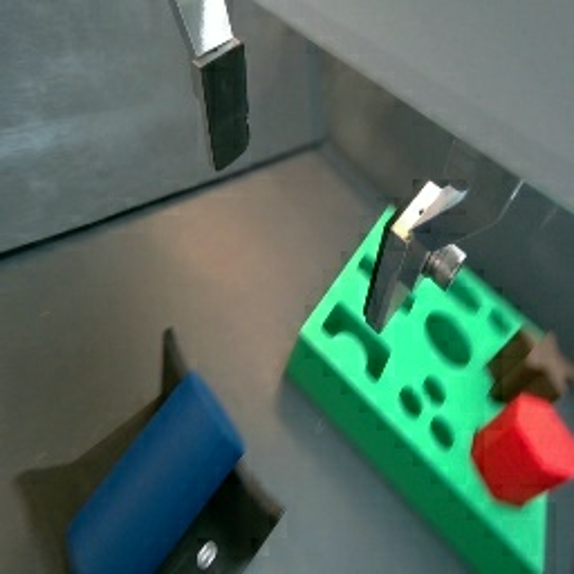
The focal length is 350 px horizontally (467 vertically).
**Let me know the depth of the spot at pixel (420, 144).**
Its depth is about 0.516 meters.

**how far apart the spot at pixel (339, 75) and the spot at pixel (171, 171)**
Best guess: 0.317 meters.

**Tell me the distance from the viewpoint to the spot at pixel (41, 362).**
Looks like 0.281 meters.

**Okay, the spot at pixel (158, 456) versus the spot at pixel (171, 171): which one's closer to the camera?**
The spot at pixel (158, 456) is nearer.

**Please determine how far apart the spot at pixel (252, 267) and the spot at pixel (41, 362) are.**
Roughly 0.213 meters.

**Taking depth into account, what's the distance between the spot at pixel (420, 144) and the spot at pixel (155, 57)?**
approx 0.373 meters

